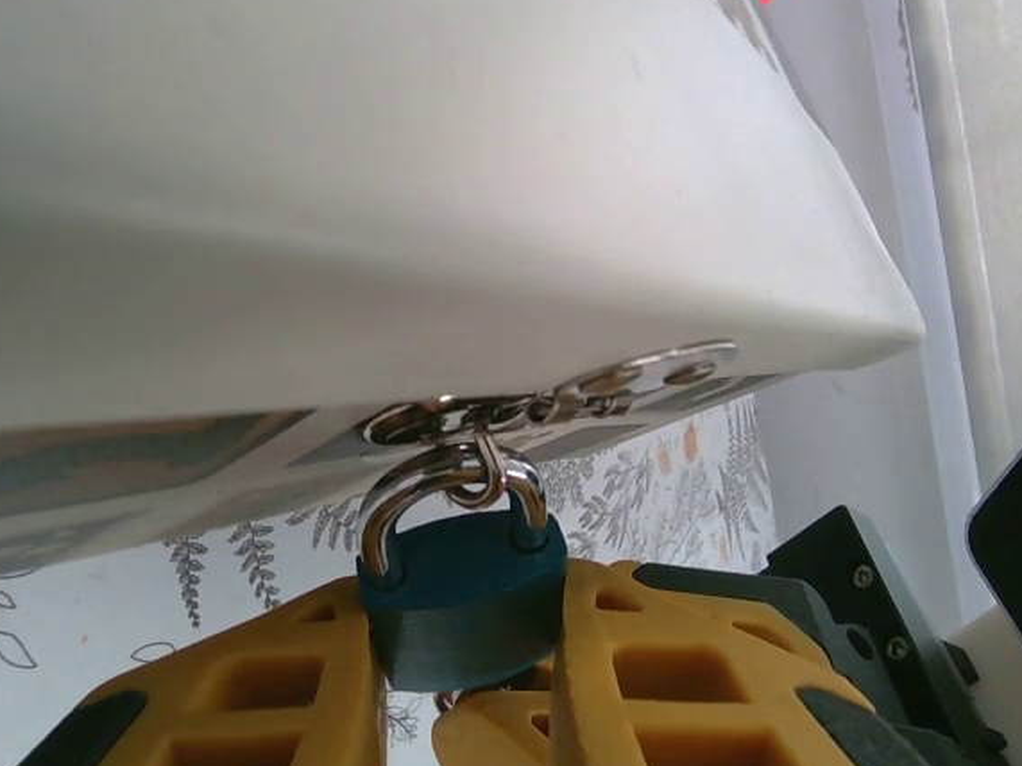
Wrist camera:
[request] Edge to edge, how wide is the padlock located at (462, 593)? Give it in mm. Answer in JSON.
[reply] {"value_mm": 25}
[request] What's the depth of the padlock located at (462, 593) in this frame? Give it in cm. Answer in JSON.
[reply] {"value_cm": 8.1}
